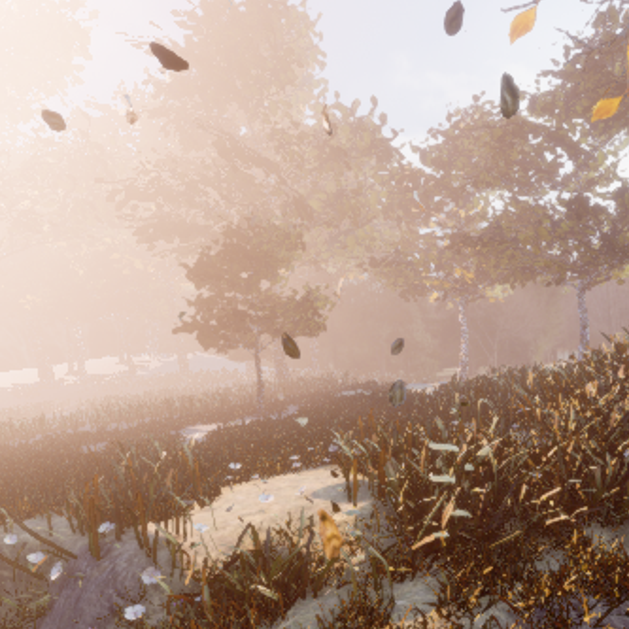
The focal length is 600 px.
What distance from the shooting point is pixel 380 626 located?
22.0 feet

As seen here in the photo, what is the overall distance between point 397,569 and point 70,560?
5.34 metres

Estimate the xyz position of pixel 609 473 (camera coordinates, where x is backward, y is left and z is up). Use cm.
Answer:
(-925, -491, -264)

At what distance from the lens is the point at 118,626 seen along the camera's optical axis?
7674mm

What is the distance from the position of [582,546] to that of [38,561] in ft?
27.4

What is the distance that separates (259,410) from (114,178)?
31.7 m

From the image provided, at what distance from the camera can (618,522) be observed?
900 centimetres

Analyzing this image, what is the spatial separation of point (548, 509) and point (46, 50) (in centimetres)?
6299

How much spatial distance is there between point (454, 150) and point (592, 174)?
1096cm

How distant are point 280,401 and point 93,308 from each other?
5084 cm

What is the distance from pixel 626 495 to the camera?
8901mm

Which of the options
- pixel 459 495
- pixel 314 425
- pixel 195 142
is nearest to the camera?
pixel 459 495

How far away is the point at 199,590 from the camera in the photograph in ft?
27.9

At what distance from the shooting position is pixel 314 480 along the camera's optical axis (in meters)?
12.5

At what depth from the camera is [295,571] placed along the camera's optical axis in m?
7.90

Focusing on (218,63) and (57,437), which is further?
(218,63)

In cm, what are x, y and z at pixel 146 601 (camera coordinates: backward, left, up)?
(-819, 229, -400)

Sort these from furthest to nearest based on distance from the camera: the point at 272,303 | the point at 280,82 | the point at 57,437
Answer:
1. the point at 280,82
2. the point at 272,303
3. the point at 57,437

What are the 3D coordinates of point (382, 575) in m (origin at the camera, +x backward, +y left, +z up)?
(-8.40, -1.01, -3.87)

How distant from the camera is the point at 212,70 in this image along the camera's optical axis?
44.4 metres

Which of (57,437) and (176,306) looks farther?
(176,306)

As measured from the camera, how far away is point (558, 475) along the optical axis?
9.07 meters

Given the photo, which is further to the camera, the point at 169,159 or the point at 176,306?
the point at 176,306
